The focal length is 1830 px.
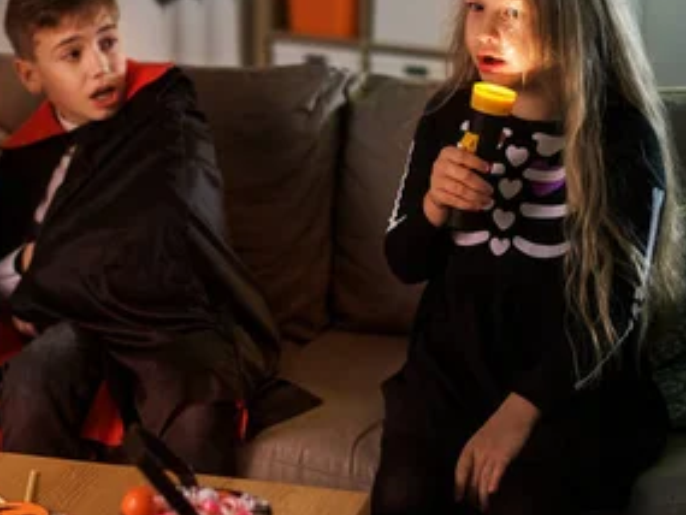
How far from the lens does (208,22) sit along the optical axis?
5.52 m

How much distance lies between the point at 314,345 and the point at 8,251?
51cm

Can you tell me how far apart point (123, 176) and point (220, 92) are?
0.36 m

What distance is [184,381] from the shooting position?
2548mm

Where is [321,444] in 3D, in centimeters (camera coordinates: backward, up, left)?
(-255, -26, 3)

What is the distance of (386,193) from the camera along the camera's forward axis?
2.94 metres

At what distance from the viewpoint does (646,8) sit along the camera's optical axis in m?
5.31

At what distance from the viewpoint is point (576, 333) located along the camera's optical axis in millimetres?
2401

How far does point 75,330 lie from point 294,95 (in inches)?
23.1

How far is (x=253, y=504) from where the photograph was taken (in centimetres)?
187

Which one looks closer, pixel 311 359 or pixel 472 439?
pixel 472 439

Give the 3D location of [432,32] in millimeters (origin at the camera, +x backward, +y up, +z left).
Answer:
(-5346, 654, -258)

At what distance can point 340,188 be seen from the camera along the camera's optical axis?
9.76 ft

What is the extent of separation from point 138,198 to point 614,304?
2.34 ft

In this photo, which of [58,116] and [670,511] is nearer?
[670,511]

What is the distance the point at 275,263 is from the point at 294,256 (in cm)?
3

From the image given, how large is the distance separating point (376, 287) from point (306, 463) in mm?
479

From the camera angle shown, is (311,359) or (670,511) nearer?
(670,511)

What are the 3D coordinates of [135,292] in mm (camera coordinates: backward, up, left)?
(-2634, -51, 298)

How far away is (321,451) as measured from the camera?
2.54 metres

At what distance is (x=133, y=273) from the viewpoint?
2.64 m
